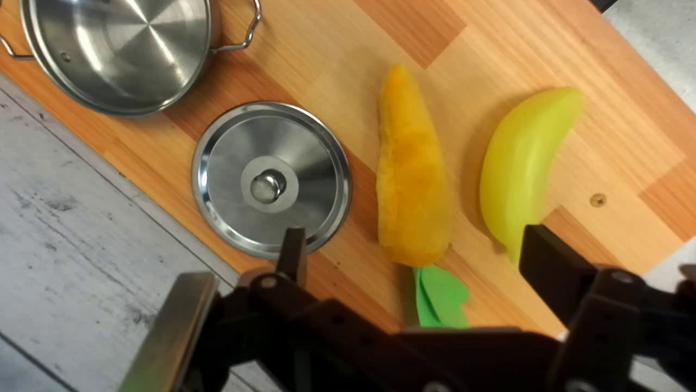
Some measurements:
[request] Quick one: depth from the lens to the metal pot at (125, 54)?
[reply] About 8.9in
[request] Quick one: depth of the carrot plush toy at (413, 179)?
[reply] About 7.7in
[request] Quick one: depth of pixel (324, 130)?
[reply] About 9.1in
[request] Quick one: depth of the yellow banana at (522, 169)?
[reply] About 7.7in
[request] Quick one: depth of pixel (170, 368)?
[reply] About 3.0in
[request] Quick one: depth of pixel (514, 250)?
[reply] About 8.7in
